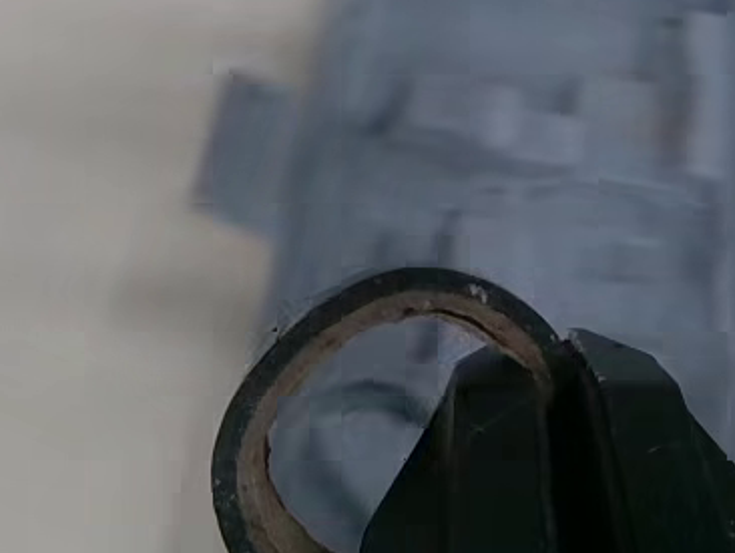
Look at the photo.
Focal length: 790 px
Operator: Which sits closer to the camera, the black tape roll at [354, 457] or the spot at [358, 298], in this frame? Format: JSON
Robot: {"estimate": "spot at [358, 298]"}
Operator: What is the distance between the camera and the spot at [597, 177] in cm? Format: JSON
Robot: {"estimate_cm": 21.0}
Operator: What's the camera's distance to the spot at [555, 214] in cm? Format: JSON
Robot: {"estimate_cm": 20.8}
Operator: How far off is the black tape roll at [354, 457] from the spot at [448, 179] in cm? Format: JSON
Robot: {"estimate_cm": 7.7}
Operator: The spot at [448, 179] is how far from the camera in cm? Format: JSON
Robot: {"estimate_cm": 21.2}
